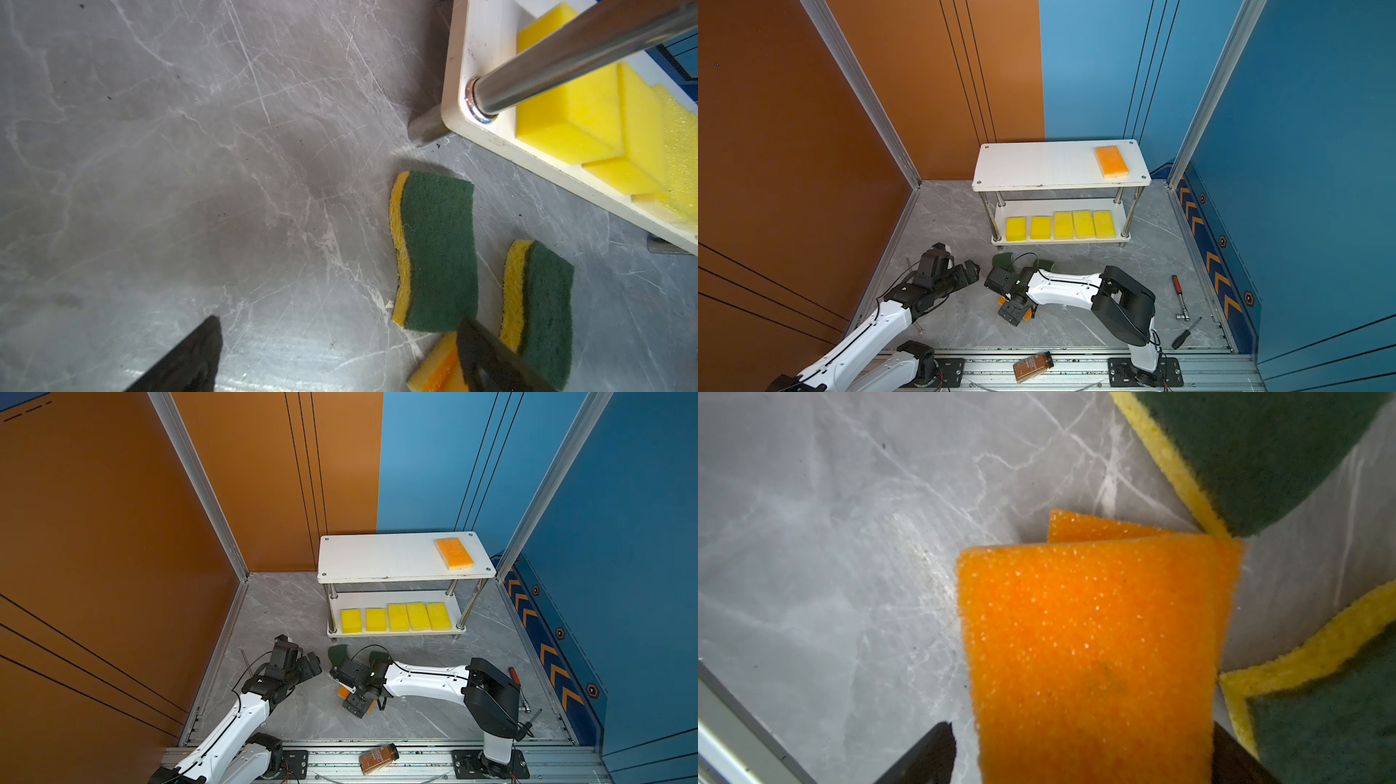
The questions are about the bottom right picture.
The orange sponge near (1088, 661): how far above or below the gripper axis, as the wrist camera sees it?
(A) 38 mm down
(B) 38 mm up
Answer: B
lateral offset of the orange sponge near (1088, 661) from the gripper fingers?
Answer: 3 mm right.
